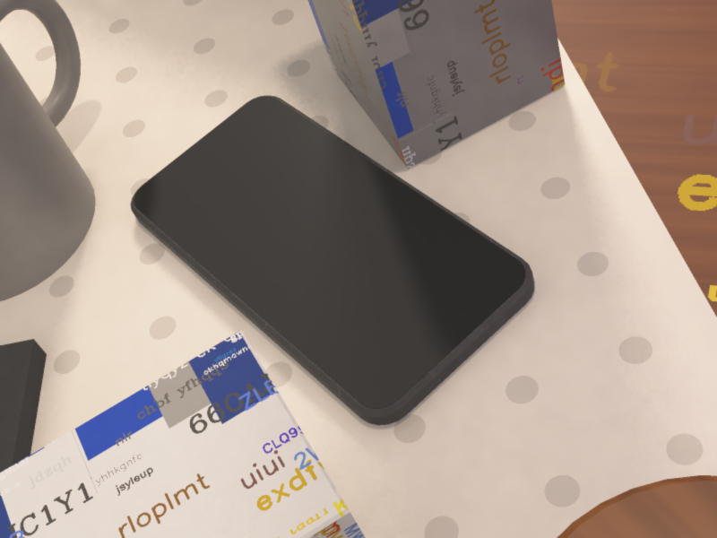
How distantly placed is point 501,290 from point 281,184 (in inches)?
3.95

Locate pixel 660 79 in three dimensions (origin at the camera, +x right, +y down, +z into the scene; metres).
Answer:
(0.110, -0.069, 0.416)

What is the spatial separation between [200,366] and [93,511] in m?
0.045

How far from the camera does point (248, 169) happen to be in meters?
0.430

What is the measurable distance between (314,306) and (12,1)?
0.545 ft

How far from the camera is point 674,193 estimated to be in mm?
382

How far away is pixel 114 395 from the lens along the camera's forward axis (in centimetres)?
39.0

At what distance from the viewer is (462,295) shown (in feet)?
1.207

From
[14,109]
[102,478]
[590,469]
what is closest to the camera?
[102,478]

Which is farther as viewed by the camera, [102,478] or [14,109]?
[14,109]

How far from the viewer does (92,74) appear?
506 millimetres

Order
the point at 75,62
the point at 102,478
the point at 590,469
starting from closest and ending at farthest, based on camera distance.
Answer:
the point at 102,478, the point at 590,469, the point at 75,62

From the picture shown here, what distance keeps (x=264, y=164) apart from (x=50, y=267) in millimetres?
90

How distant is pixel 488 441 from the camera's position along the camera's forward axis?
1.123 feet

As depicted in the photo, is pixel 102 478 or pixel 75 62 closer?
pixel 102 478

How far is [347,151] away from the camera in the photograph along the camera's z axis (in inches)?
16.62

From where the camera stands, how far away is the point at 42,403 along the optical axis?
397mm

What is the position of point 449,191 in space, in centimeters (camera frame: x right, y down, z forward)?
(3.3, -2.8, 40.8)

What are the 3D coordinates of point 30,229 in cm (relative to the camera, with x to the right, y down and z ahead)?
(-12.1, -1.4, 41.8)

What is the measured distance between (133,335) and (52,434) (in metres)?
0.044

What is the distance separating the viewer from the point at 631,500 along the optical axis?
0.186 metres
